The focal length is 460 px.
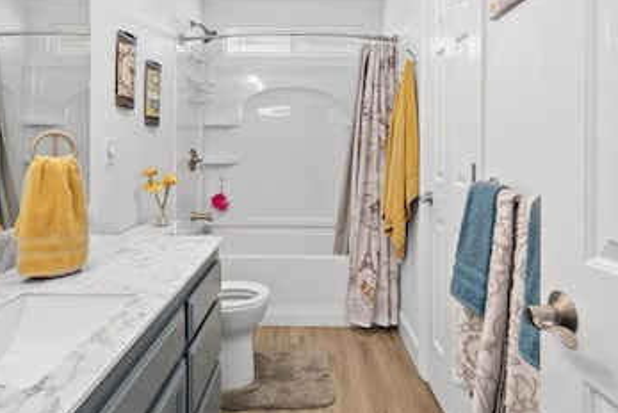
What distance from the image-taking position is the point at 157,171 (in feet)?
8.71

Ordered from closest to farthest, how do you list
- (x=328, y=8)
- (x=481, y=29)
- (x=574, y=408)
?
(x=574, y=408), (x=481, y=29), (x=328, y=8)

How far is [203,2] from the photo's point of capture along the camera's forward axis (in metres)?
3.65

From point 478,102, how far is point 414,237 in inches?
47.7

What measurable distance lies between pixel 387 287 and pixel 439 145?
125cm

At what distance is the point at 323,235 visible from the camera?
4071 mm

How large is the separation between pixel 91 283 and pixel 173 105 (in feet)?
6.18

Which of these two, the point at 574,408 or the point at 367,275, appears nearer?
the point at 574,408

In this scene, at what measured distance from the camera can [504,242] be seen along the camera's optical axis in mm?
1281

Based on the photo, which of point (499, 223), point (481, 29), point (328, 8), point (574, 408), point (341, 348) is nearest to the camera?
point (574, 408)

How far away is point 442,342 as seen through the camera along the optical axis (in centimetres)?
217

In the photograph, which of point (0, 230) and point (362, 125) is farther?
point (362, 125)

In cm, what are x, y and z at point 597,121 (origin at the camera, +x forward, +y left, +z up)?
(66, -42, 13)

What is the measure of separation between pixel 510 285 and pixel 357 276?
187cm

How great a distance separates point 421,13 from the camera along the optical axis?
7.81ft

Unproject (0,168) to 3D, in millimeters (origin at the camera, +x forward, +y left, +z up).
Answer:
(1359, 925, 121)

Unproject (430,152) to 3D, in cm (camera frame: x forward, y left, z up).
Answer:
(230, -61, 29)

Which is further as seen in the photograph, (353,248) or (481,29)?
(353,248)

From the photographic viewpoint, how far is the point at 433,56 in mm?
2188

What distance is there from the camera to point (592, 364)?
2.32 feet

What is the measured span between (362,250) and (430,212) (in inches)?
33.3

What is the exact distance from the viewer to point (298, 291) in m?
3.23

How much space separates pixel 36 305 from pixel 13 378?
0.19 m
